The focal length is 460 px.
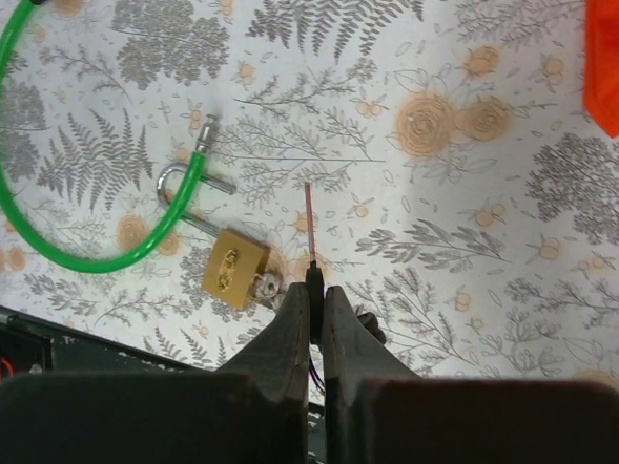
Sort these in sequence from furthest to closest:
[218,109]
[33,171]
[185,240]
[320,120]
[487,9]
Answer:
[33,171] → [185,240] → [218,109] → [320,120] → [487,9]

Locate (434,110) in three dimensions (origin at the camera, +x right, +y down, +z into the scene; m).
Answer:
(0.089, -0.086, 0.321)

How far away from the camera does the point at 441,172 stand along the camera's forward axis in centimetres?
32.3

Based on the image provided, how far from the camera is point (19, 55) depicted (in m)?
0.476

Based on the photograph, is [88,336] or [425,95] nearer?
[425,95]

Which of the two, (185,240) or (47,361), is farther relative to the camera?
(47,361)

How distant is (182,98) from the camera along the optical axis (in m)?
0.403

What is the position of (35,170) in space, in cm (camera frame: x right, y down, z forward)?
(-29.0, -6.5, 48.7)

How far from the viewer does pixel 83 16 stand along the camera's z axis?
1.434ft

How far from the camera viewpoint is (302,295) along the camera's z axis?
0.129 m

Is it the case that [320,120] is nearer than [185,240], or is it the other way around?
[320,120]

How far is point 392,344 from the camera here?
352 mm

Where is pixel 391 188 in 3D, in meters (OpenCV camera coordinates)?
(0.061, -0.032, 0.339)

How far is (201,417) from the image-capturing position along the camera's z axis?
32 millimetres

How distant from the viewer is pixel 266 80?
0.369m

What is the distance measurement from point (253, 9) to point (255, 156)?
117mm

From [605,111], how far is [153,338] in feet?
1.367

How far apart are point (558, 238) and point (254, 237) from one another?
232 millimetres

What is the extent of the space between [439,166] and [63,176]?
1.234 ft

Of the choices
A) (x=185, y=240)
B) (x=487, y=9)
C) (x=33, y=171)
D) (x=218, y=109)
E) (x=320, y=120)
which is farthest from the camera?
(x=33, y=171)

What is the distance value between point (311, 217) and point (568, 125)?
19.0cm

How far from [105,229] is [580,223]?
1.360ft

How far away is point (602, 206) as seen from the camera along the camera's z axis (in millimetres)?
286
